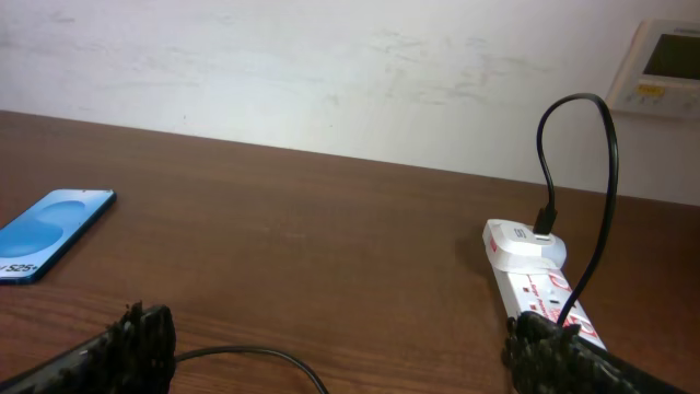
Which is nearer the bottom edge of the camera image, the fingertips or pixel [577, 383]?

pixel [577, 383]

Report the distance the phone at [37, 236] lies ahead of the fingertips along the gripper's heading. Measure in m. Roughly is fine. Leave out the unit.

0.23

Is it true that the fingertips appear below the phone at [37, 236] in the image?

yes

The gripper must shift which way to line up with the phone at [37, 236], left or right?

left

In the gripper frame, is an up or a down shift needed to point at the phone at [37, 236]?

down

